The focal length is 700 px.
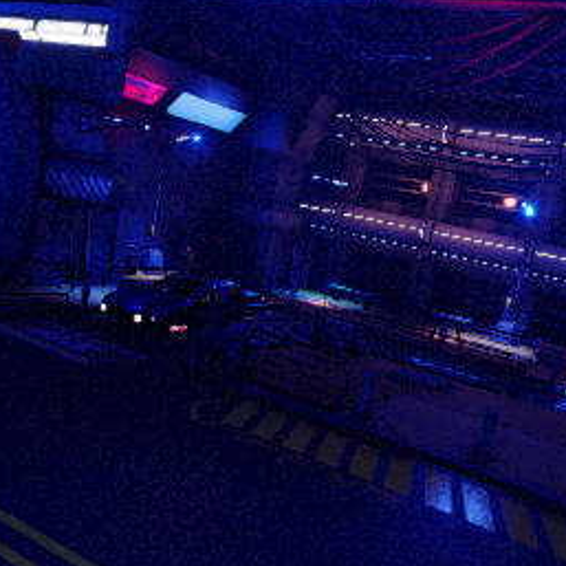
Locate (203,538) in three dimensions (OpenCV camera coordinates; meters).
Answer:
(-1.00, 3.31, 8.75)

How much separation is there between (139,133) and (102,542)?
83.6 ft

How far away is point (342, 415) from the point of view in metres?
14.9

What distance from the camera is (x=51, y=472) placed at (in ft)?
32.8

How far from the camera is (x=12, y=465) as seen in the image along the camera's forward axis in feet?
32.8

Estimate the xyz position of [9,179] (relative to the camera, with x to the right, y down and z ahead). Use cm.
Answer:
(-823, -294, 2270)

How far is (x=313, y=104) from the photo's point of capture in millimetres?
34412

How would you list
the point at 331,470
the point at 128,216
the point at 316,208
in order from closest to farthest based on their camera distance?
the point at 331,470
the point at 128,216
the point at 316,208

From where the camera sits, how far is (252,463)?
11.7m

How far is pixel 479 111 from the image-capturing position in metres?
34.0

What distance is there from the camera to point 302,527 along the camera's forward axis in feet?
31.3

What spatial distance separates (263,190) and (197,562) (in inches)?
1125

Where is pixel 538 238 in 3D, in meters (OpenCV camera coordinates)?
(11.56, -1.80, 31.51)

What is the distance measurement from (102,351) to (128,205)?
15452 millimetres

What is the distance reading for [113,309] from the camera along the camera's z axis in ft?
65.0

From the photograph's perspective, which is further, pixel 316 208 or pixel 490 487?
pixel 316 208

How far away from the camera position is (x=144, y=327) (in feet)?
62.8

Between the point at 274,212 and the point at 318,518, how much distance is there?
26.0 m

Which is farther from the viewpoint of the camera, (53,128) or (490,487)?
(53,128)

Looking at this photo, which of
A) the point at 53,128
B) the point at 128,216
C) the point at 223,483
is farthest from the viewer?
the point at 128,216

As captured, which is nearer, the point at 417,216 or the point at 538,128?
the point at 538,128

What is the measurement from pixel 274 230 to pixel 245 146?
4.29 m

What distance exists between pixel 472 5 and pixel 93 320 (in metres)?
13.1
